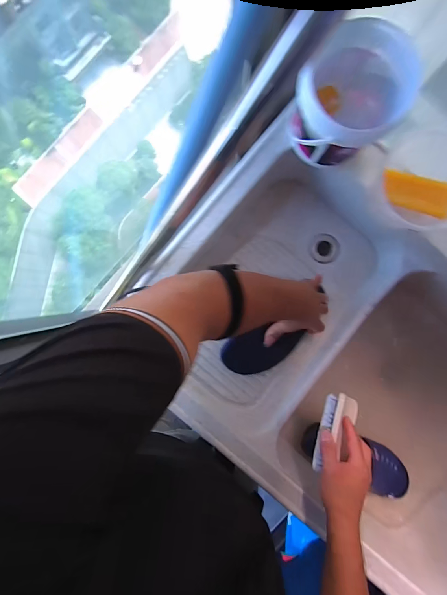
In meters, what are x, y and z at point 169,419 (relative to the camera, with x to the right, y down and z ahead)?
(-0.114, 0.259, 0.614)

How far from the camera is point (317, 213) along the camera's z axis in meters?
0.630

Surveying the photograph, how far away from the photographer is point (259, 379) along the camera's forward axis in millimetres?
562

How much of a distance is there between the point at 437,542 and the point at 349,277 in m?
0.587

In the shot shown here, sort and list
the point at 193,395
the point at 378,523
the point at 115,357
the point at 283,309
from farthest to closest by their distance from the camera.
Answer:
the point at 378,523 > the point at 193,395 > the point at 283,309 > the point at 115,357

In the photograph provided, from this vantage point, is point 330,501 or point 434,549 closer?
point 330,501

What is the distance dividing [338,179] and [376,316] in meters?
0.388

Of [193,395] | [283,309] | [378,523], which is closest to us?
[283,309]

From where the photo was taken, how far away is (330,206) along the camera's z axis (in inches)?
24.37

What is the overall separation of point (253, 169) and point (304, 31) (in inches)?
12.84

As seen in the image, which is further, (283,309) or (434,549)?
(434,549)

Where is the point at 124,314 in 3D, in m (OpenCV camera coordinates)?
(-0.077, 0.013, 0.223)

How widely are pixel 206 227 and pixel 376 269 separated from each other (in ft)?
1.213

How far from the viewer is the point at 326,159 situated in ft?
1.545

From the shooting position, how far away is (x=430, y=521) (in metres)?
0.631

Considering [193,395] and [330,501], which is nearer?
[330,501]

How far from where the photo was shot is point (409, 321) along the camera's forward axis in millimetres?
717

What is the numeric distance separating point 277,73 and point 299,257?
1.496 ft

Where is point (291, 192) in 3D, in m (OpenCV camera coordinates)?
(0.150, -0.230, 0.633)

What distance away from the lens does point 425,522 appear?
634mm

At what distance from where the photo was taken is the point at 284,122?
48.6 centimetres

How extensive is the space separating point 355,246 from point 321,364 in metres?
0.266

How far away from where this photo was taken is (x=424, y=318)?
2.267 feet
